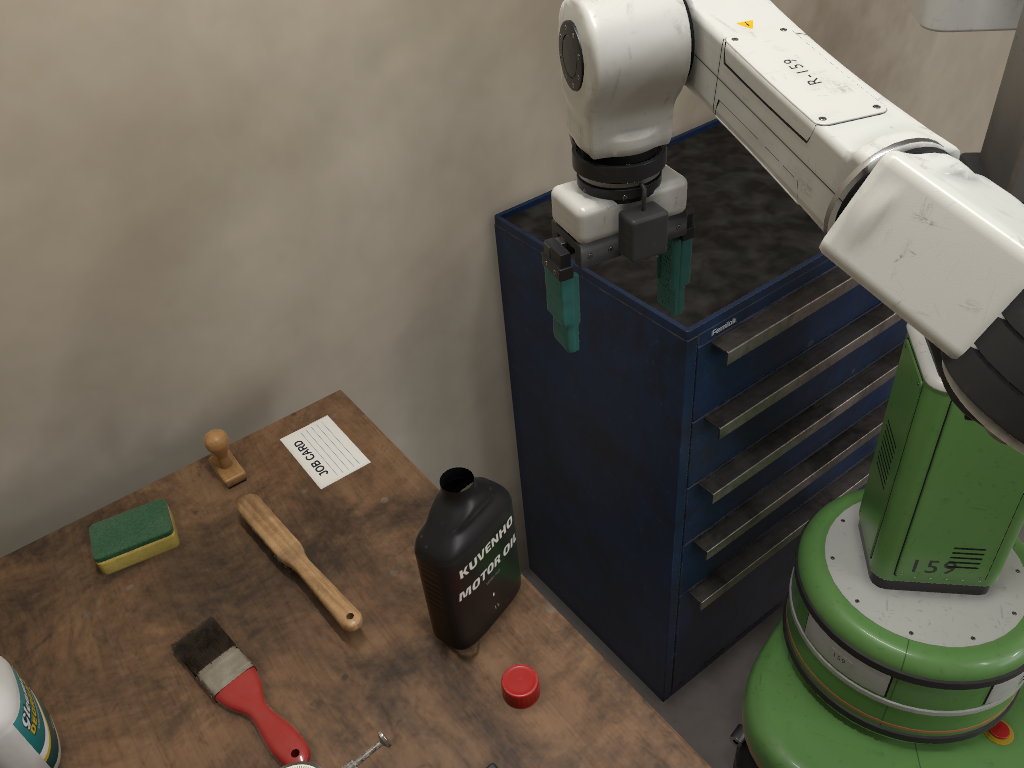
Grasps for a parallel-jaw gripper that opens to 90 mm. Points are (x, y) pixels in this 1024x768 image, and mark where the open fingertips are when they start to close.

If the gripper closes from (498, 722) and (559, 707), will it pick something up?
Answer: No

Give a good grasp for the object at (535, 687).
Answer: [[492, 694], [549, 685]]

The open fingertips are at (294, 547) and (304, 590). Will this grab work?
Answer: No

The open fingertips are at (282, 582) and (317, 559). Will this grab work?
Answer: Yes

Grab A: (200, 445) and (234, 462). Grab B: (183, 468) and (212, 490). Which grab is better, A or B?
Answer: A

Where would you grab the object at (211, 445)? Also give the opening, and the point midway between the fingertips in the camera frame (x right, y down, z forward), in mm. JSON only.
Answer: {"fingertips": [[201, 459], [237, 441]], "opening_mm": 51, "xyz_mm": [-388, 88, 1143]}

